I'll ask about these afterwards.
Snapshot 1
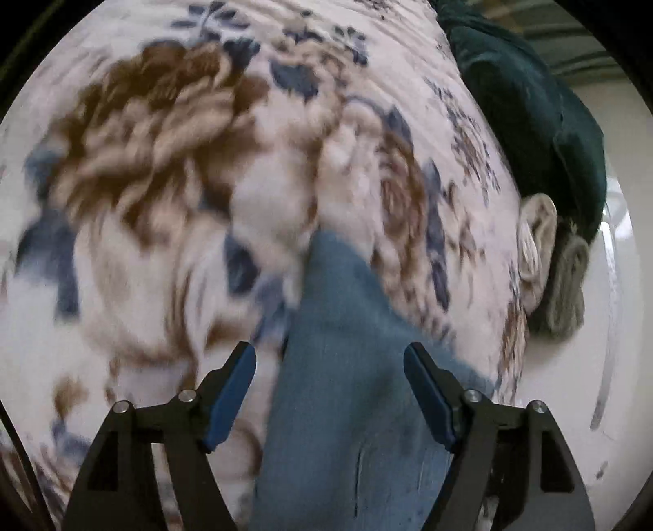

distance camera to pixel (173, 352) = 0.111 meters
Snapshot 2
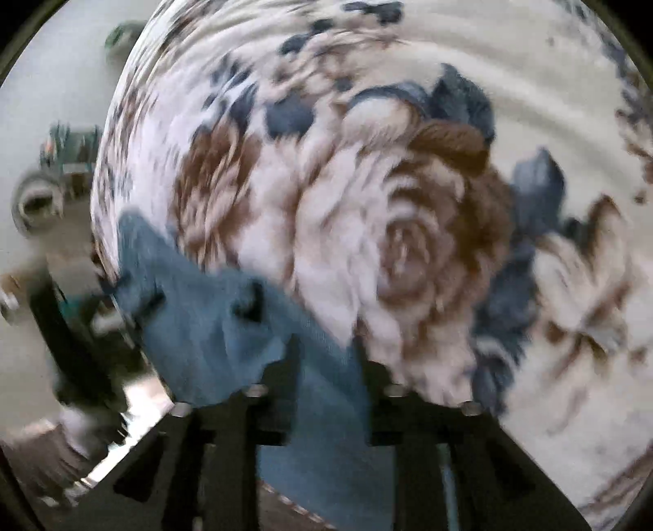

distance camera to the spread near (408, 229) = 0.072 meters
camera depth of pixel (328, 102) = 0.074 meters
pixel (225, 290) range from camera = 0.126 meters
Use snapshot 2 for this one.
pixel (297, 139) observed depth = 0.084 meters
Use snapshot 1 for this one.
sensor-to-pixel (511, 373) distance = 0.408 meters
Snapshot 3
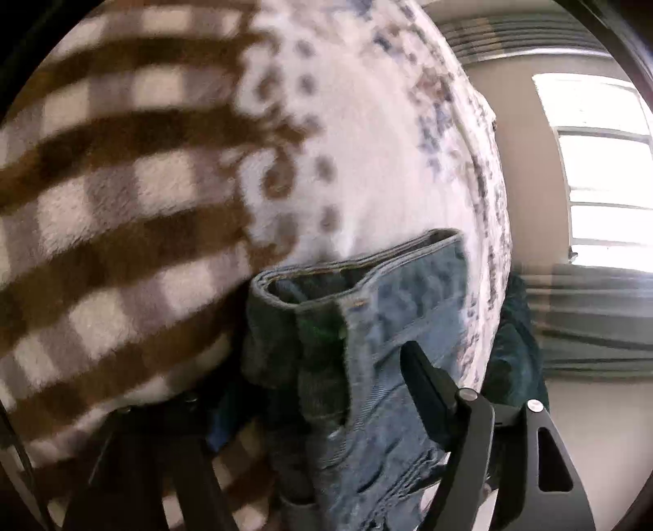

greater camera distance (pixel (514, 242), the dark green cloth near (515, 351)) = Pixel (514, 242)
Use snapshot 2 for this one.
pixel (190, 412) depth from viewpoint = 0.064 meters
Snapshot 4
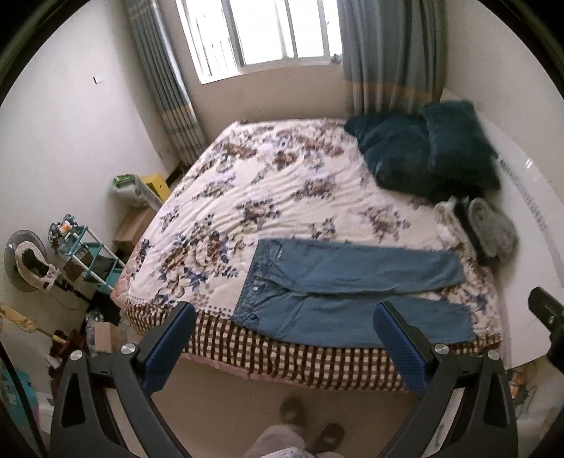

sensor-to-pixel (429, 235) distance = 0.790 meters
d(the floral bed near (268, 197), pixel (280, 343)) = 0.693 meters
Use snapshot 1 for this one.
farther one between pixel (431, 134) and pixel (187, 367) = Pixel (431, 134)
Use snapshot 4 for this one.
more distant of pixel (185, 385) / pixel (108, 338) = Pixel (108, 338)
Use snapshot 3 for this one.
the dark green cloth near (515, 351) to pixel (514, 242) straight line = 0.984 meters
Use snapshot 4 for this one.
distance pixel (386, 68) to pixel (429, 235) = 1.409 meters
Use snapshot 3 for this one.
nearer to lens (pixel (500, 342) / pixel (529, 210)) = Pixel (500, 342)
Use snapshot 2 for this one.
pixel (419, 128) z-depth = 0.063 meters
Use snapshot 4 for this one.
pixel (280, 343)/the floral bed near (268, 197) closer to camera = Pixel (280, 343)
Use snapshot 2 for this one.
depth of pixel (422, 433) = 0.056 meters
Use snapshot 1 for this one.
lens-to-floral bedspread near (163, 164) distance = 0.108 meters
